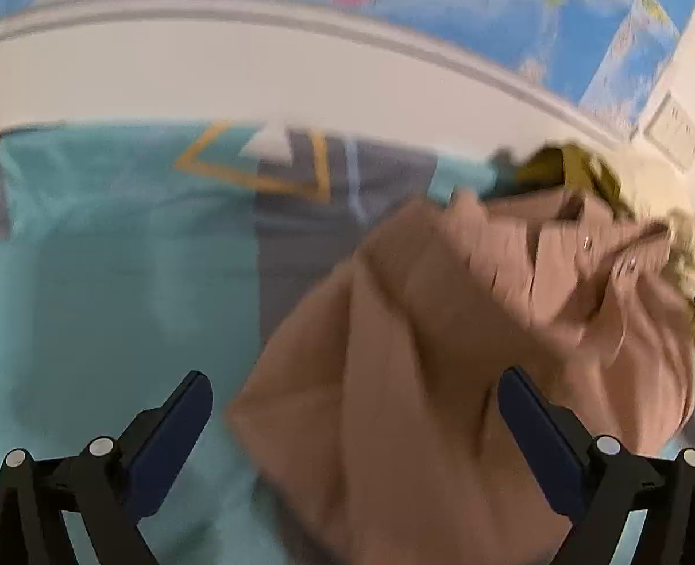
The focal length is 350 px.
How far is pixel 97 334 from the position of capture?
0.171 m

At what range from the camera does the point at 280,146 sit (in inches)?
10.80

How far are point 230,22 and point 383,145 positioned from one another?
0.565 feet

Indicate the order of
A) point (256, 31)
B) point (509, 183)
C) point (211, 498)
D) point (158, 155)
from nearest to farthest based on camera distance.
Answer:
point (211, 498) → point (256, 31) → point (158, 155) → point (509, 183)

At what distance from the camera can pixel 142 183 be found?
25.0cm

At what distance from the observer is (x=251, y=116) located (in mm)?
260

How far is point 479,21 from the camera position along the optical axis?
22.0 cm

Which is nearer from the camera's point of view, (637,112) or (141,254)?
(141,254)

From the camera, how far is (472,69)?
258mm

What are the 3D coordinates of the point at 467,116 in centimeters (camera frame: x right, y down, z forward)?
(11.4, -15.7, 29.7)

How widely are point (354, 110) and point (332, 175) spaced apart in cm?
6.0

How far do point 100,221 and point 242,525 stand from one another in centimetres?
23.9

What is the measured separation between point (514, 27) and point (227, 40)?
0.787ft

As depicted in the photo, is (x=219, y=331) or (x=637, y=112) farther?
(x=637, y=112)

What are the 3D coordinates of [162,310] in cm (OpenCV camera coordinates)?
(-11.2, 1.8, 19.5)

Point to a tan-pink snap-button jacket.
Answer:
(467, 349)

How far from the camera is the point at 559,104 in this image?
0.295 metres

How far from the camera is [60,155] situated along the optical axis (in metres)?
0.210
